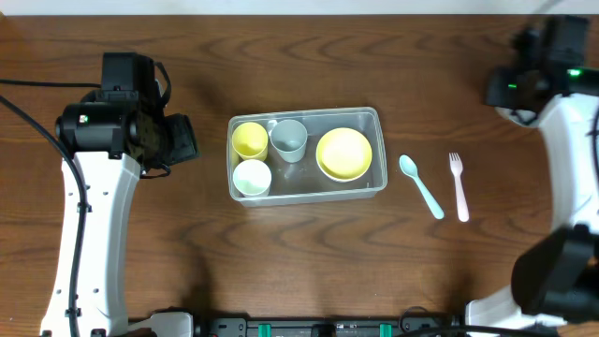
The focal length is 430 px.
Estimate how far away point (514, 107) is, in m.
0.717
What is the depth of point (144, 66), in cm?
53.0
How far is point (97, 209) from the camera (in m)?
0.416
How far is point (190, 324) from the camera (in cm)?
68.0
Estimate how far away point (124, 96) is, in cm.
50.2
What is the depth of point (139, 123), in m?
0.464
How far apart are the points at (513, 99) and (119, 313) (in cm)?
63.6
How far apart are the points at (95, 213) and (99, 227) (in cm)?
1.4
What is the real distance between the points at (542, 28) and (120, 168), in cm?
59.7
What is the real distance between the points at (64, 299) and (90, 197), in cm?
9.6
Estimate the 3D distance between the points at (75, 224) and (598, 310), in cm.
55.0
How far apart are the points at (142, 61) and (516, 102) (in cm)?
56.3
